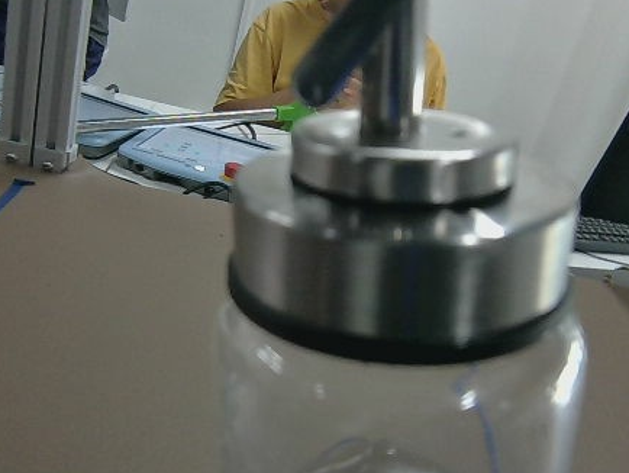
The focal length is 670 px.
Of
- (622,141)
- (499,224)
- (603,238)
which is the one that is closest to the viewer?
(499,224)

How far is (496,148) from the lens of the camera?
0.238m

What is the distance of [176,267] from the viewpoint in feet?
1.768

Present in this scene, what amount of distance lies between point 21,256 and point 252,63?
107.7cm

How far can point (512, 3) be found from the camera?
95.78 inches

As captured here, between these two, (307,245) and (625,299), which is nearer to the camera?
(307,245)

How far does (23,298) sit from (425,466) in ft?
1.115

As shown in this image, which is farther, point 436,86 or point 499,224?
point 436,86

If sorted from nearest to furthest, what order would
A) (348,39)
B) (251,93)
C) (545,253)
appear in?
(348,39) → (545,253) → (251,93)

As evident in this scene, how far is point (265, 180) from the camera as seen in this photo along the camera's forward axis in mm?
230

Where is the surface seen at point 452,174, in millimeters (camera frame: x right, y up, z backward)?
(44, 19, -211)

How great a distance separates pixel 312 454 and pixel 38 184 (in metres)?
0.495

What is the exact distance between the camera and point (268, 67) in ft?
4.901

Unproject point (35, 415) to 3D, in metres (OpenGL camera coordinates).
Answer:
(-0.149, -0.096, -0.358)

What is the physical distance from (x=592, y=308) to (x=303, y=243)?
1.866ft

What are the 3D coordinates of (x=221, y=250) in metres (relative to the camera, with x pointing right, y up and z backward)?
(-0.081, -0.012, -0.584)

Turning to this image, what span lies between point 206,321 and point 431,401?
290 mm

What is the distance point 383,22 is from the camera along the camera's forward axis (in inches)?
7.06

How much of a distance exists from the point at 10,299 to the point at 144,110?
0.719m

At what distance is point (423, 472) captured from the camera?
0.651 ft

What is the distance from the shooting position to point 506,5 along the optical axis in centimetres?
243.2

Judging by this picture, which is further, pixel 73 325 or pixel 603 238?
pixel 603 238

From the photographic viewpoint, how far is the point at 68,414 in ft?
1.198
